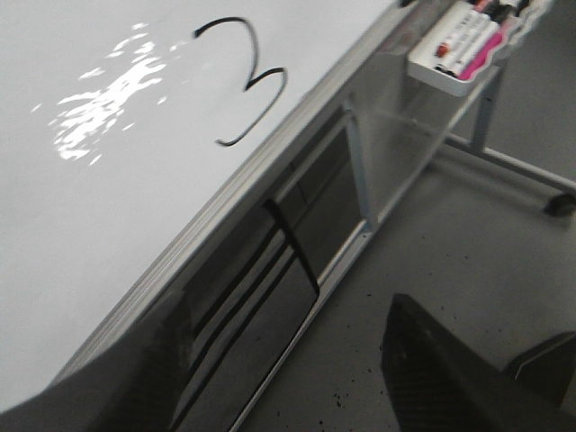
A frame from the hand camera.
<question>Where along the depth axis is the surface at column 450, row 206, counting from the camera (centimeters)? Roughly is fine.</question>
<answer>Around 120 centimeters</answer>
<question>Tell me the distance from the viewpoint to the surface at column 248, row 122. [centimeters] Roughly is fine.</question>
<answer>Around 34 centimeters</answer>
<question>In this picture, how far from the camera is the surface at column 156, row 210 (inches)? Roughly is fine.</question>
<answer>Around 12 inches</answer>
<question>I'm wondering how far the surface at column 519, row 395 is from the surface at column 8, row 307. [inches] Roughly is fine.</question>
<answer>Around 11 inches</answer>
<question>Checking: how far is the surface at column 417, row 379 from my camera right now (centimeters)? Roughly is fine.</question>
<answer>Around 9 centimeters</answer>
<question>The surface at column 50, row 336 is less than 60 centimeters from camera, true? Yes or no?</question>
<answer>Yes</answer>
